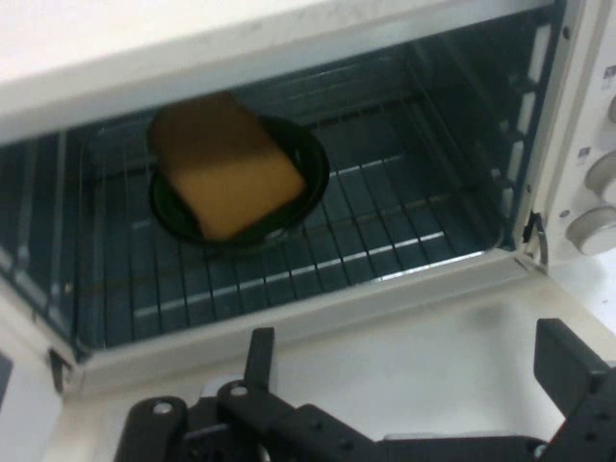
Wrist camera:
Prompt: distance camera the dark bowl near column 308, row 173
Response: roughly 0.531 metres

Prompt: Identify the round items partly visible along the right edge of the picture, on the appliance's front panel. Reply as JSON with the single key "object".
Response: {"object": "control knobs"}

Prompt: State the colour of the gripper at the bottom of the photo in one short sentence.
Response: The gripper is black.

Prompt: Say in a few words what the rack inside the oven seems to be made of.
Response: Metal wire

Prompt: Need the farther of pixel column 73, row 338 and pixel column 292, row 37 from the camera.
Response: pixel column 73, row 338

